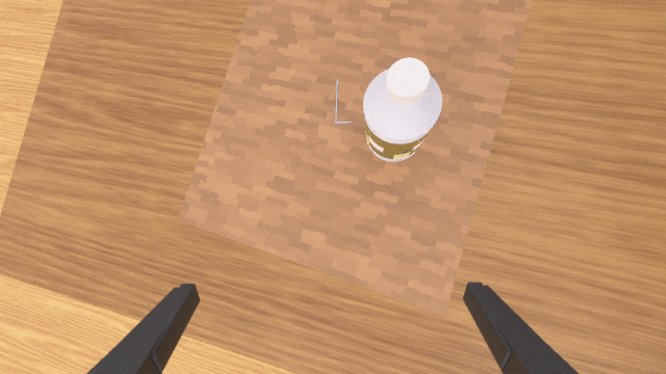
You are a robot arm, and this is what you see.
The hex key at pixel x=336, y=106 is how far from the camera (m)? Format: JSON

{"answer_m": 0.344}

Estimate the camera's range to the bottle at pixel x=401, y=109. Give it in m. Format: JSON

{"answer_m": 0.209}

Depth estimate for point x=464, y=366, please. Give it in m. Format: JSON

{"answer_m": 0.294}

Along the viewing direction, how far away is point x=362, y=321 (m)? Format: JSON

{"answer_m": 0.316}

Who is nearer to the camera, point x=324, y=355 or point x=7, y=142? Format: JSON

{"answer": "point x=324, y=355"}

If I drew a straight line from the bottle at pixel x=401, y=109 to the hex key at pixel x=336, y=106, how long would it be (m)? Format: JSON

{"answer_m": 0.150}

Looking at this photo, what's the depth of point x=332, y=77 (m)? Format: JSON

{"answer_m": 0.352}

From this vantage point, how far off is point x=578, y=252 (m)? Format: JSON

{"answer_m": 0.288}

